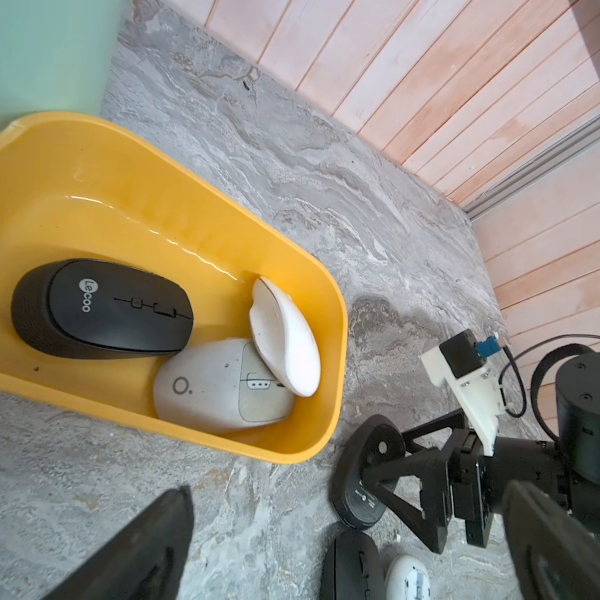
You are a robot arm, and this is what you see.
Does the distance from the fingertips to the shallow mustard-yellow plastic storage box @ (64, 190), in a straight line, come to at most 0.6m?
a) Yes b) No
a
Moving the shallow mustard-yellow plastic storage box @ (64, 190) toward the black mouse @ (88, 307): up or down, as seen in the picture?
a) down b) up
a
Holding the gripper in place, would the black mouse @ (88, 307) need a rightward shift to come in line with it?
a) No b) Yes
b
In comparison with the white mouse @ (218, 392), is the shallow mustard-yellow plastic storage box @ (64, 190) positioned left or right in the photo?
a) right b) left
b
